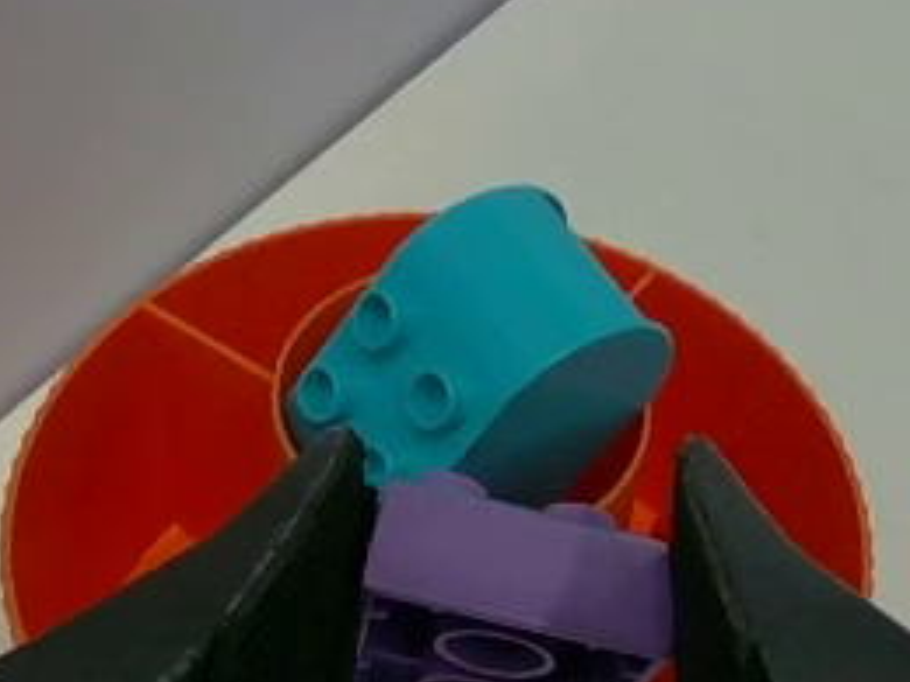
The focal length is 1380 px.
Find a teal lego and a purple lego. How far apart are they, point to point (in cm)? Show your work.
Teal lego: pixel (495, 358), depth ≈ 19.8 cm
Purple lego: pixel (519, 624), depth ≈ 13.7 cm
Gap in the image plane ≈ 2.5 cm
Depth gap = 19.8 - 13.7 = 6.1 cm
Distance = √(gap in the image plane² + depth gap²) = √(2.5² + 6.1²) = 6.6 cm
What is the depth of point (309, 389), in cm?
21.8
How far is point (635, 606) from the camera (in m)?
0.138
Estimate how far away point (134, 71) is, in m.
0.360
